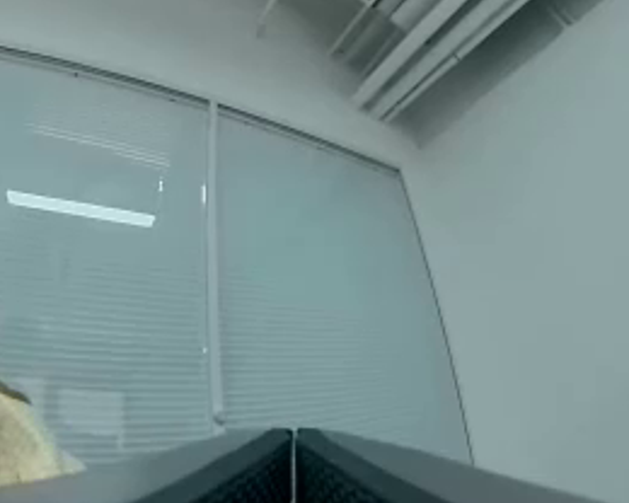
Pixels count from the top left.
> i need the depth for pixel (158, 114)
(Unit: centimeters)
126.5 centimeters.
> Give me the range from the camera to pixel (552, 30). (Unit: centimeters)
156.4 centimeters.
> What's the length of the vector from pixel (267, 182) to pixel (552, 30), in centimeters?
168.9 centimeters.
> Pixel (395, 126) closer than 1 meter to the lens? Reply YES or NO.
NO.
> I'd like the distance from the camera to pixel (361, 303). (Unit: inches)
55.0 inches.
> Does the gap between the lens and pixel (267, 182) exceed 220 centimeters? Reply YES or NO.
NO.
